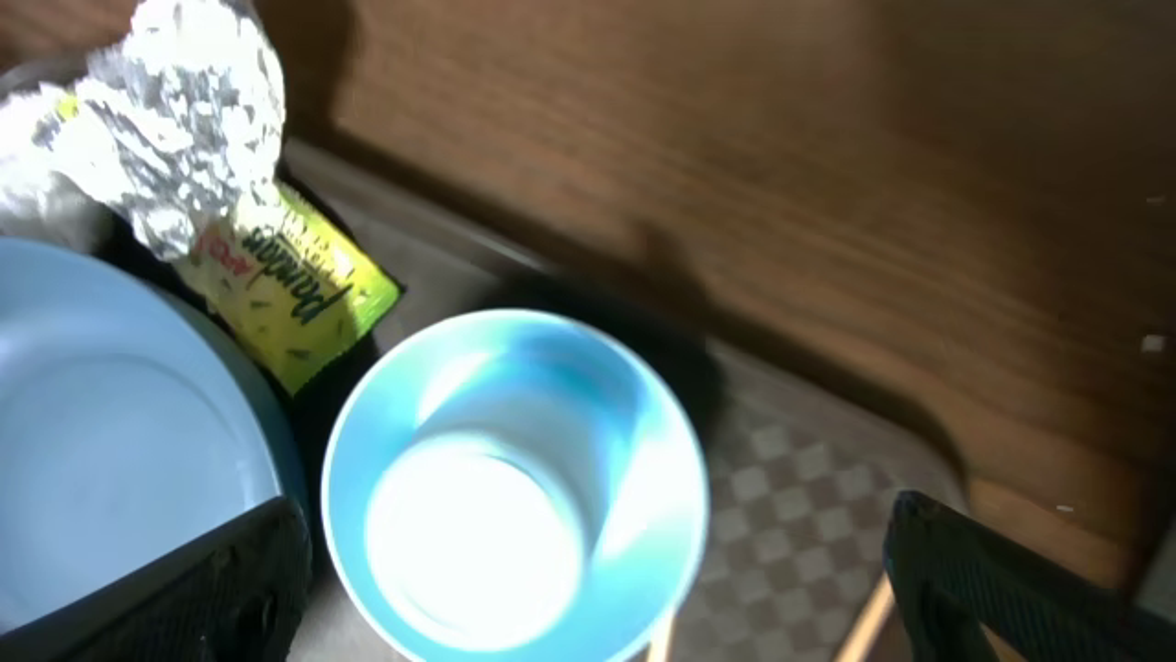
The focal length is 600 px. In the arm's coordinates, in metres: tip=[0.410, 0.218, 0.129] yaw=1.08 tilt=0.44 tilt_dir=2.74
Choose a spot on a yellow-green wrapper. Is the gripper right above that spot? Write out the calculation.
Yellow-green wrapper: pixel (296, 287)
Going straight down, the gripper lands at: (594, 456)
Gap right in the picture: about -0.115 m
Gap up in the picture: about 0.051 m
Picture right, in the arm's axes = (cos(yaw), sin(yaw)) = (cos(1.08), sin(1.08)) = (0.471, 0.882)
Picture up, in the arm's axes = (-sin(yaw), cos(yaw)) = (-0.882, 0.471)
Move = gap right * picture right + gap up * picture up = -0.115 * (0.471, 0.882) + 0.051 * (-0.882, 0.471) = (-0.099, -0.077) m
Target = tip + move = (0.410, 0.218) + (-0.099, -0.077) = (0.311, 0.141) m
Distance to move = sqrt((-0.099)^2 + (-0.077)^2) = 0.125 m
Lined up (within 0.02 m)? 0.125 >= 0.02, so no
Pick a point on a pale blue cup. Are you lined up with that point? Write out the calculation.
Pale blue cup: pixel (517, 477)
Going straight down, the gripper lands at: (594, 456)
Gap right in the picture: about -0.018 m
Gap up in the picture: about 0.000 m
Picture right, in the arm's axes = (cos(yaw), sin(yaw)) = (cos(1.08), sin(1.08)) = (0.471, 0.882)
Picture up, in the arm's axes = (-sin(yaw), cos(yaw)) = (-0.882, 0.471)
Move = gap right * picture right + gap up * picture up = -0.018 * (0.471, 0.882) + 0.000 * (-0.882, 0.471) = (-0.008, -0.016) m
Target = tip + move = (0.410, 0.218) + (-0.008, -0.016) = (0.402, 0.202) m
Distance to move = sqrt((-0.008)^2 + (-0.016)^2) = 0.018 m
Lined up (within 0.02 m)? 0.018 < 0.02, so yes
